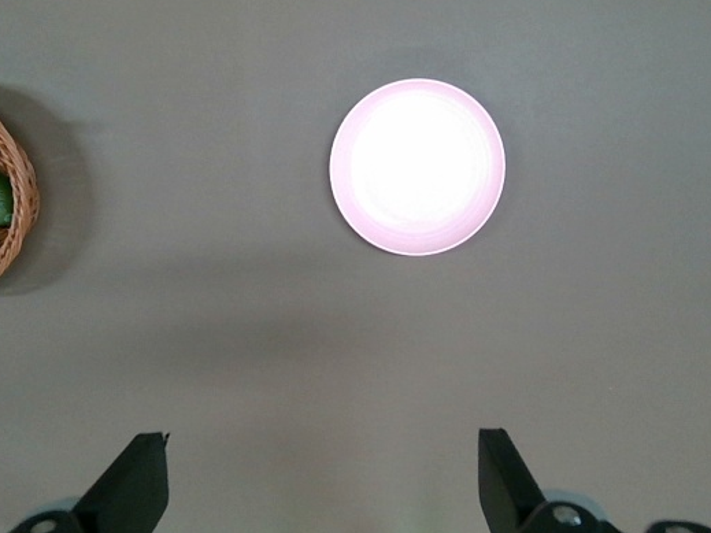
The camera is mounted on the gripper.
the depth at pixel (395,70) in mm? 597 millimetres
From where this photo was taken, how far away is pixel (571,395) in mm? 667 millimetres
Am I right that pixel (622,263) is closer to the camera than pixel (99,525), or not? no
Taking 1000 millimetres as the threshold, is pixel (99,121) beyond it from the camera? no
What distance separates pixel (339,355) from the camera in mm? 661 millimetres
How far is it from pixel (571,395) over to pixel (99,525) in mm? 649 millimetres
